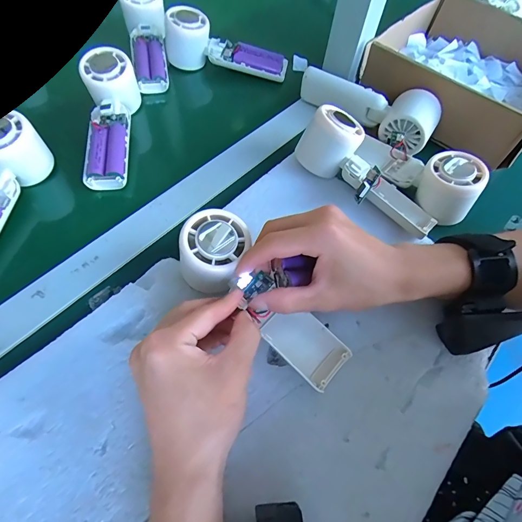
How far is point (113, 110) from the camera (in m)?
0.370
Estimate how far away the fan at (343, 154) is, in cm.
35.9
